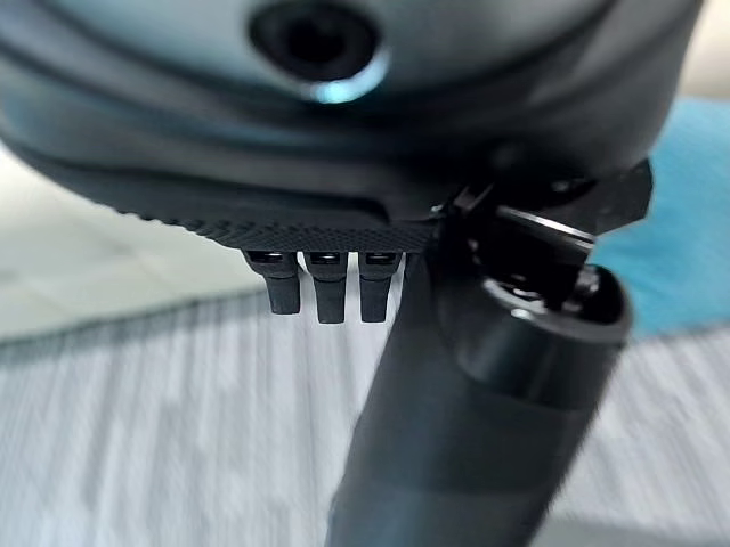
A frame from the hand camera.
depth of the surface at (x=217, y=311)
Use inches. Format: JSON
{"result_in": 31.5}
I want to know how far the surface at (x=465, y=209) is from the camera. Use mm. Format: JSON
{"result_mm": 60}
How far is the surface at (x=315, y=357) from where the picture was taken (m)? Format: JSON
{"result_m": 0.722}
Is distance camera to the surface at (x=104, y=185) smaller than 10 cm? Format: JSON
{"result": true}
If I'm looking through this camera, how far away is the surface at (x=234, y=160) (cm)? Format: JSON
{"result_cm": 5.1}
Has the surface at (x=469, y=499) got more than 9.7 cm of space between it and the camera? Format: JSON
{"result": false}
